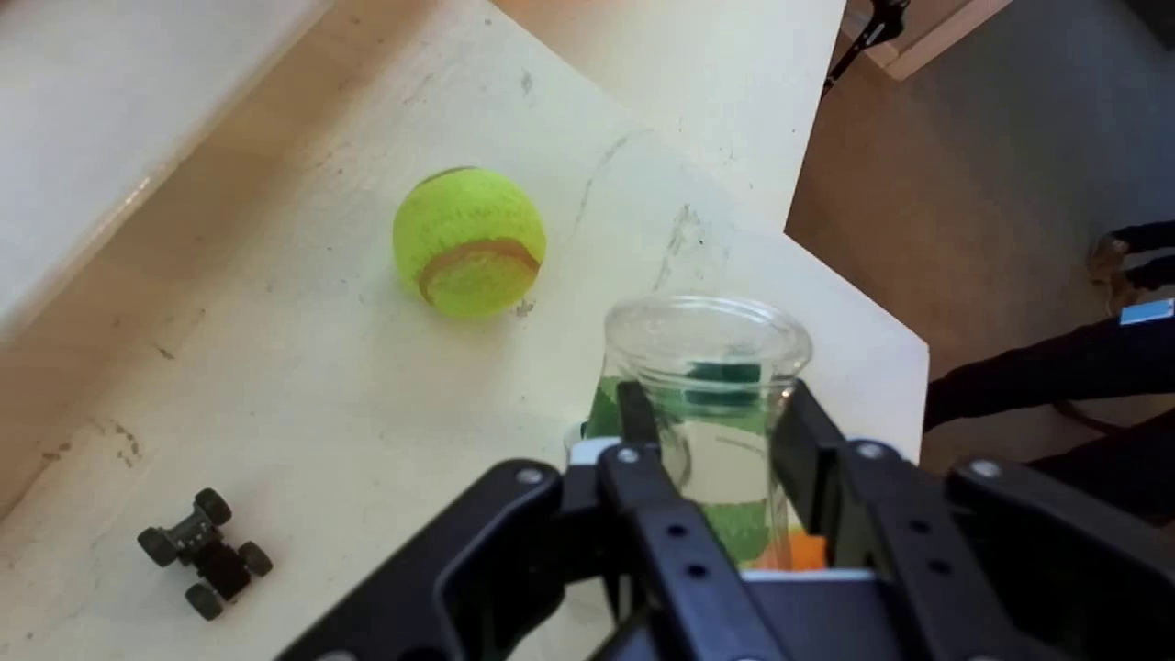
- What's the tennis ball's width?
- 5.9 centimetres
- What distance separates the tennis ball from the camera?
- 25.8 centimetres
- What distance separates the small black wheeled toy from the camera?
- 22.5 centimetres
- What's the length of the vector from the tennis ball at (466,226) to the small black wheeled toy at (189,543)?
- 14.4 centimetres
